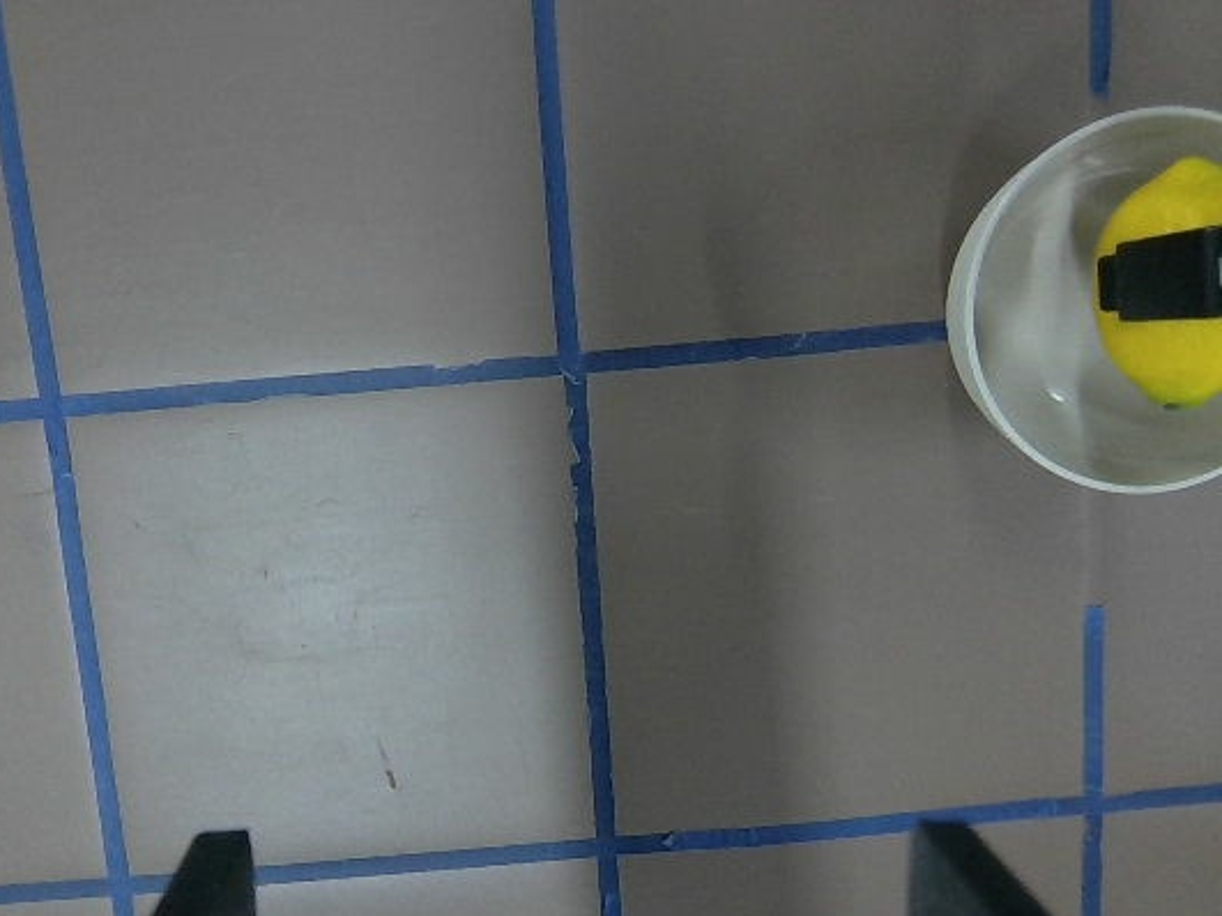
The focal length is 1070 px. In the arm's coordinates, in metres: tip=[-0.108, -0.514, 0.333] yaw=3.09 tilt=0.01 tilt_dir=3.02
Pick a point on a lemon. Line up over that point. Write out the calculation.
Lemon: at (1172, 355)
Spot straight below the gripper: (513, 505)
Offset right in the image ≈ 0.256 m
Offset up in the image ≈ 0.064 m
Image right, in the arm's axes = (cos(yaw), sin(yaw)) = (cos(3.09), sin(3.09)) = (-0.999, 0.052)
Image up, in the arm's axes = (-sin(yaw), cos(yaw)) = (-0.052, -0.999)
Move = offset right · image right + offset up · image up = 0.256 · (-0.999, 0.052) + 0.064 · (-0.052, -0.999) = (-0.259, -0.051) m
New position = tip + move = (-0.108, -0.514) + (-0.259, -0.051) = (-0.367, -0.565) m
Distance to move = √((-0.259)² + (-0.051)²) = 0.264 m
Lined up to begin with (within 0.02 m)? 0.264 ≥ 0.02, so no
